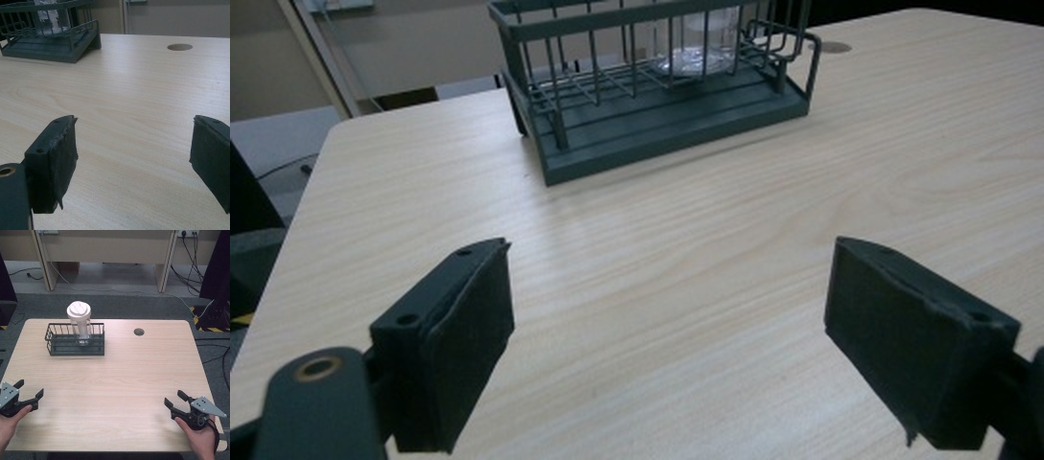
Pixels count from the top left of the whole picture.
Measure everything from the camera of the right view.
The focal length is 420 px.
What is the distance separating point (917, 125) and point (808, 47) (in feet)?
0.750

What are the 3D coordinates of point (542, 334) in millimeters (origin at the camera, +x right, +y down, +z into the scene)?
(-42, 46, 186)

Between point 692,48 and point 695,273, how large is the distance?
0.187 meters

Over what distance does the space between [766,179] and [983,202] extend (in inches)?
4.99

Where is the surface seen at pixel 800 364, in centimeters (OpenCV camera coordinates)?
(6.7, 5.5, 16.9)

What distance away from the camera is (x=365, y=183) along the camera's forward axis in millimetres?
305

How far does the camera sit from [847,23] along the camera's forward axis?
58.8 centimetres

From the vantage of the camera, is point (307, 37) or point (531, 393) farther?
point (307, 37)

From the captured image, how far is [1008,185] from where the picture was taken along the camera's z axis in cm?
26.1

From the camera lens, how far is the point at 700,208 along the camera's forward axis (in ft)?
0.841

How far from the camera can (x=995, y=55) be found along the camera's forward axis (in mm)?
453

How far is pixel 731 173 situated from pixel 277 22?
59.98 inches

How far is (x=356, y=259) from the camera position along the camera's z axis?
234 millimetres

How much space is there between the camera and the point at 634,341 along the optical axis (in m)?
0.181

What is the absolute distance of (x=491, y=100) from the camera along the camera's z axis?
0.422 m

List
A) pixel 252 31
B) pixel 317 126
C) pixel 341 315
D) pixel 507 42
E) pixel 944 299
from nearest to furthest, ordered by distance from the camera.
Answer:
pixel 944 299
pixel 341 315
pixel 507 42
pixel 252 31
pixel 317 126

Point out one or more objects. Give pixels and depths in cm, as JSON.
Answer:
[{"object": "basket", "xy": [663, 87], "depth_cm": 30.5}]

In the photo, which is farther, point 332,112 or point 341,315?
point 332,112
